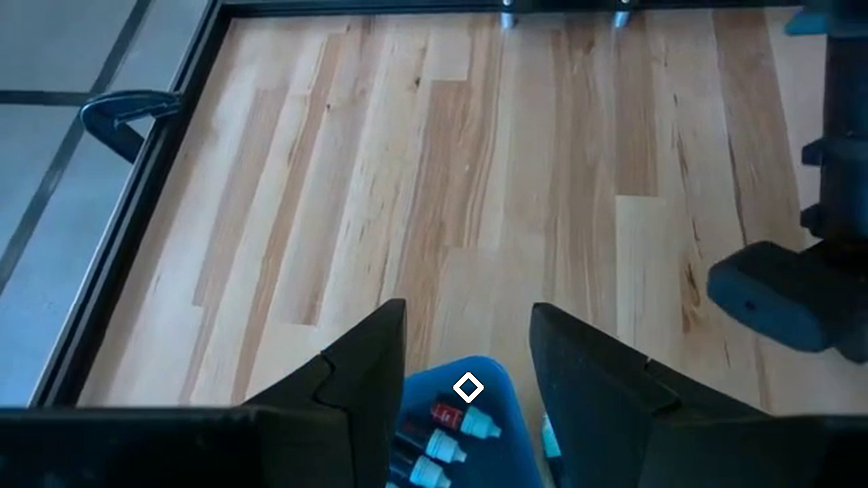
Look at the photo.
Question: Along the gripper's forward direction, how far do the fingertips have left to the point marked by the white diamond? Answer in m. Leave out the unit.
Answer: 0.15

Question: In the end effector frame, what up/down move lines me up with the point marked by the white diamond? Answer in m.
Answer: down 0.13

